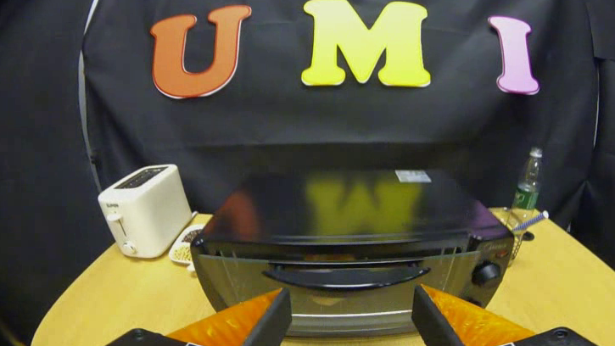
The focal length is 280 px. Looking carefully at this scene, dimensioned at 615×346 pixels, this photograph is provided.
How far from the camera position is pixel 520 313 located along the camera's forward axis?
0.245m

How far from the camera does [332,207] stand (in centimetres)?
28.0

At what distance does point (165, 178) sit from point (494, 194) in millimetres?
842

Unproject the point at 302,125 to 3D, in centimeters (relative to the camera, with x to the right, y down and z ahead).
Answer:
(-1.4, -12.6, 63.3)

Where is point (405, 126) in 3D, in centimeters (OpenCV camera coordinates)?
(23.1, -12.8, 61.1)

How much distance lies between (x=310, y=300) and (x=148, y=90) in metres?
0.715

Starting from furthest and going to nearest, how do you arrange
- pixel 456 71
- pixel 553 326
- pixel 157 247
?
pixel 456 71 → pixel 157 247 → pixel 553 326

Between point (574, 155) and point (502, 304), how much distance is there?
70.4 cm

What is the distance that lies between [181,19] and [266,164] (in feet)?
1.761

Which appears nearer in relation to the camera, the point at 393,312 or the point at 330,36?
the point at 393,312

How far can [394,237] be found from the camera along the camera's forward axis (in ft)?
0.703

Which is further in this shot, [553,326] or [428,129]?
[428,129]

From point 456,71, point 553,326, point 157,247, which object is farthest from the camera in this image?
point 456,71

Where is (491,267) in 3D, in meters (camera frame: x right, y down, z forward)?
(0.172, 0.104, 0.200)

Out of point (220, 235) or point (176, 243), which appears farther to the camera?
point (176, 243)

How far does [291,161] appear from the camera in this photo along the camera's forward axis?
0.655 m

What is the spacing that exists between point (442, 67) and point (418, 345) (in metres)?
0.664

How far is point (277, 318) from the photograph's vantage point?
0.397 feet

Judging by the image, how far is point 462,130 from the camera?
1.957 ft

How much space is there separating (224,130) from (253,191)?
37.5cm

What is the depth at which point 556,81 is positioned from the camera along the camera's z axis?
50.3cm

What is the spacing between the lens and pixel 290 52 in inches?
23.40

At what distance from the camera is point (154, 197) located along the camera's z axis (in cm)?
47.7
